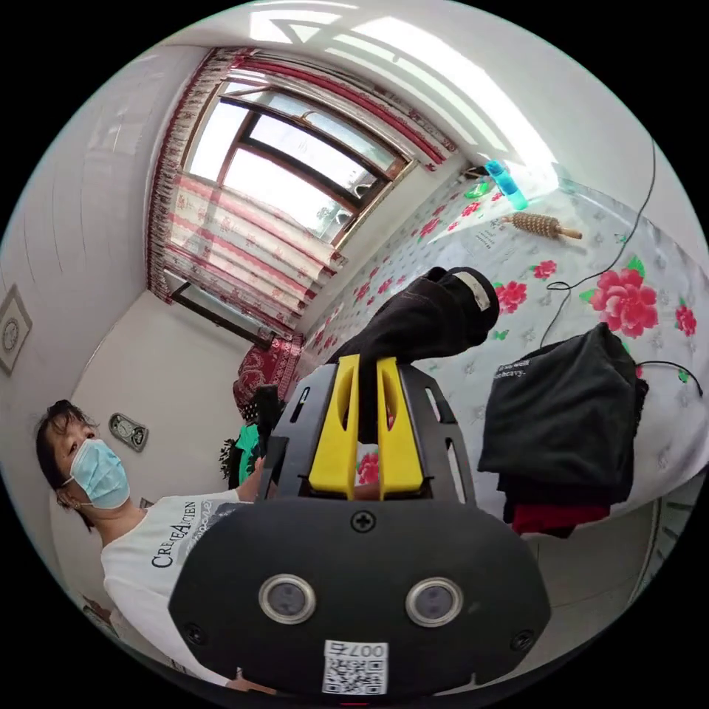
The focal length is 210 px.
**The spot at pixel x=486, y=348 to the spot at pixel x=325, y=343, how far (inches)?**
~65.4in

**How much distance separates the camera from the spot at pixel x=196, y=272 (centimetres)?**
That's 202.7cm.

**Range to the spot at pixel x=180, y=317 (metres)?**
2.334m from the camera.

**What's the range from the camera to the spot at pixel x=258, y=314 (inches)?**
It's about 100.2in away.

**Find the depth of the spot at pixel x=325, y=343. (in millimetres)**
Around 2040mm.

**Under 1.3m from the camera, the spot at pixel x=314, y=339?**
No.

